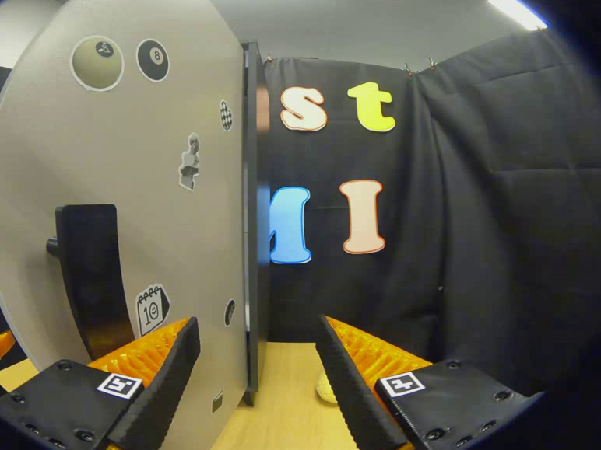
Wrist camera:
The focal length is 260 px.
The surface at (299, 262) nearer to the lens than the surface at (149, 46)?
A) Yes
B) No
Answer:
B) No
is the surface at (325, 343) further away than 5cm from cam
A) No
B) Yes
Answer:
B) Yes
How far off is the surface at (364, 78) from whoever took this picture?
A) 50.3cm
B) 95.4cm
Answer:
B) 95.4cm
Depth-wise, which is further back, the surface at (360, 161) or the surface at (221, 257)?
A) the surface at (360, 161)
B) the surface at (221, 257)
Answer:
A) the surface at (360, 161)
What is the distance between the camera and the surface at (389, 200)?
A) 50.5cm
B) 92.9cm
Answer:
B) 92.9cm
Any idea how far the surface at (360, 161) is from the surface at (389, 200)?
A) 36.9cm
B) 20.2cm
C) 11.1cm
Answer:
B) 20.2cm
